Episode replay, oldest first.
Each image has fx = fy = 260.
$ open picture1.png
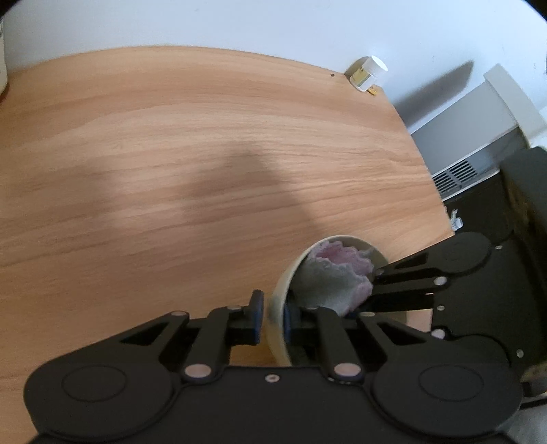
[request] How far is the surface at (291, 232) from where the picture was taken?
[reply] The surface at (291, 232) sits about 26.2 cm away.
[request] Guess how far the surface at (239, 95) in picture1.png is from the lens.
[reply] It's 30.9 cm away.
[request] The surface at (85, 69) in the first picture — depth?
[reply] I'd estimate 22.7 cm.
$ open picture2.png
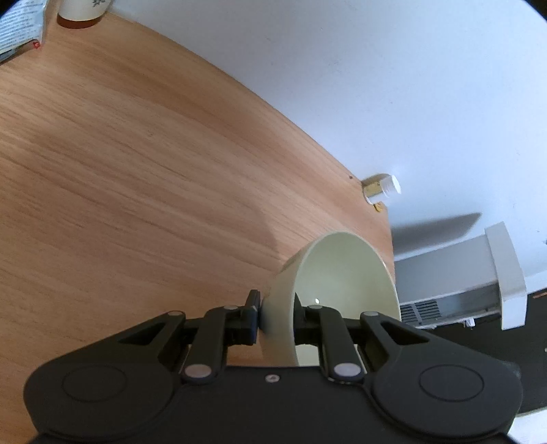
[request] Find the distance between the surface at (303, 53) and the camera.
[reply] Estimated at 33.2 cm.
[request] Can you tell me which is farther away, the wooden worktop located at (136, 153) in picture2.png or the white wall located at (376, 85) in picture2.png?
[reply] The white wall, by depth.
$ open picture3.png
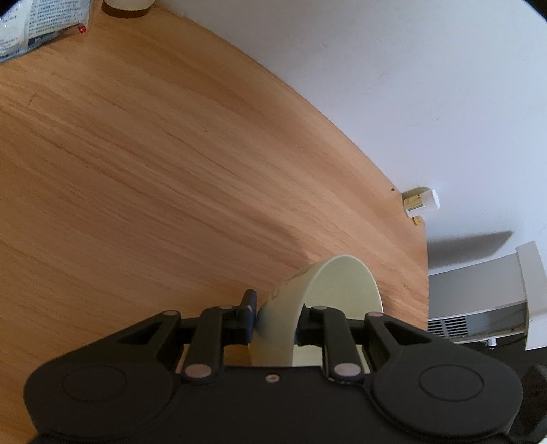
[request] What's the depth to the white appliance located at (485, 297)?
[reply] The camera is 44.7 cm from the white appliance located at (485, 297).
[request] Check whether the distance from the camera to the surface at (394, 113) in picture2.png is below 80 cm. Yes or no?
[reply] Yes
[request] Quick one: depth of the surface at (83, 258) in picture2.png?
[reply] The camera is 18.3 cm from the surface at (83, 258) in picture2.png.
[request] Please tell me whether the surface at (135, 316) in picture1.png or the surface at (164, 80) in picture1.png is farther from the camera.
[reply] Looks like the surface at (164, 80) in picture1.png.
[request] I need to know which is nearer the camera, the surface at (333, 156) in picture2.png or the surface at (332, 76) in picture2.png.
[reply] the surface at (332, 76) in picture2.png
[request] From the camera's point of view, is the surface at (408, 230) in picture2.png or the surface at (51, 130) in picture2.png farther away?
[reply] The surface at (408, 230) in picture2.png lies farther out.
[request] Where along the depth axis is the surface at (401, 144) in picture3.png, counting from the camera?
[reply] Approximately 41.7 cm.
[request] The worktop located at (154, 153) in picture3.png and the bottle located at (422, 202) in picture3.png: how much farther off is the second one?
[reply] By about 24.9 cm.
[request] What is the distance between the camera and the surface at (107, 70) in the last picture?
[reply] Maybe 21.6 cm.
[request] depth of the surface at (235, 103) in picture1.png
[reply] Around 29.9 cm.
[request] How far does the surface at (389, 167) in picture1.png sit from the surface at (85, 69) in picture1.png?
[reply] Around 46.5 cm.
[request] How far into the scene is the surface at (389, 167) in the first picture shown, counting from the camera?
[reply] Depth: 39.1 cm.
